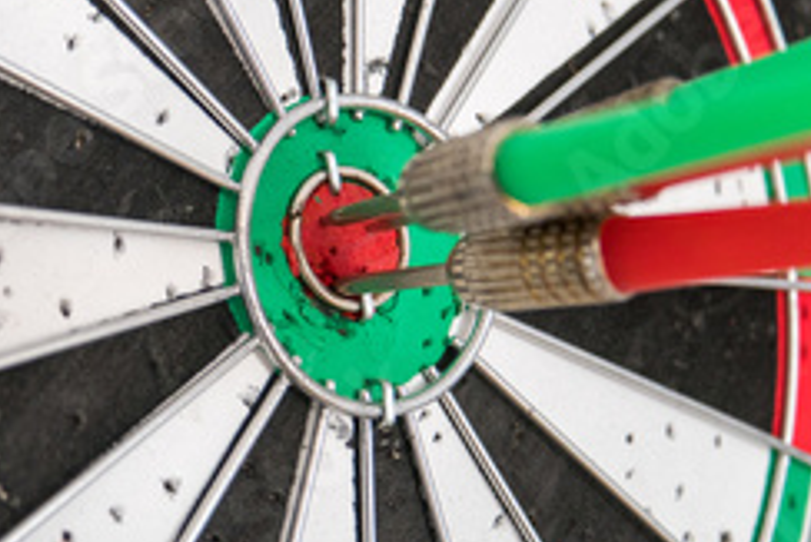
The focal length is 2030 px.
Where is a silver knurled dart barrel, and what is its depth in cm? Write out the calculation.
Pixel: (533, 267)
Edge pixels: (447, 271), (599, 264)
Span in the image = √((599 - 447)² + (271 - 264)²) = 152 px
Real span ≈ 1.4 cm
Distance from the camera = focal length × real span / span in the image = 2030 × 1.4 / 152 = 18.7 cm
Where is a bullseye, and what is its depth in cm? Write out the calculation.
Pixel: (330, 257)
Edge pixels: (294, 108), (390, 413)
Span in the image = √((390 - 294)² + (413 - 108)²) = 320 px
Real span ≈ 3.5 cm
Distance from the camera = focal length × real span / span in the image = 2030 × 3.5 / 320 = 22.2 cm
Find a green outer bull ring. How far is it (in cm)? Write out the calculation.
Pixel: (393, 310)
Edge pixels: (300, 104), (400, 413)
Span in the image = √((400 - 300)² + (413 - 104)²) = 325 px
Real span ≈ 3.6 cm
Distance from the camera = focal length × real span / span in the image = 2030 × 3.6 / 325 = 22.5 cm
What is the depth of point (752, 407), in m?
0.250
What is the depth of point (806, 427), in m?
0.254
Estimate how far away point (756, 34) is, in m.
0.252
